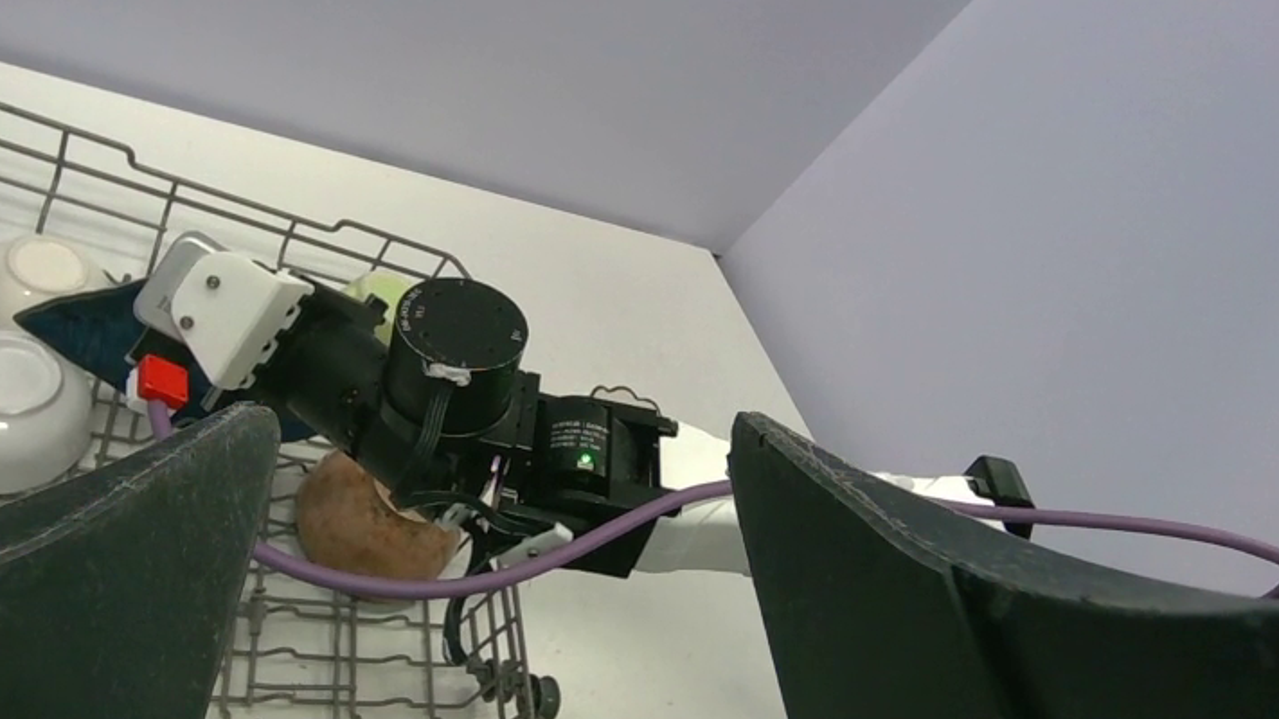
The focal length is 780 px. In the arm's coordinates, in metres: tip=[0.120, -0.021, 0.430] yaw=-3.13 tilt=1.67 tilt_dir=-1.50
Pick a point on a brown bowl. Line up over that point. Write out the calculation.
Brown bowl: at (353, 518)
Spot straight below the gripper: below the picture
Gap right in the picture ≈ 0.077 m
Gap up in the picture ≈ 0.205 m
Picture right, in the arm's axes = (cos(yaw), sin(yaw)) = (cos(-3.13), sin(-3.13)) = (-1.000, -0.012)
Picture up, in the arm's axes = (-sin(yaw), cos(yaw)) = (0.012, -1.000)
Move = gap right × picture right + gap up × picture up = 0.077 × (-1.000, -0.012) + 0.205 × (0.012, -1.000) = (-0.075, -0.206) m
Target = tip + move = (0.120, -0.021) + (-0.075, -0.206) = (0.045, -0.227) m
Distance to move = √((-0.075)² + (-0.206)²) = 0.219 m
Lined up before the move (within 0.02 m)? 0.219 ≥ 0.02, so no
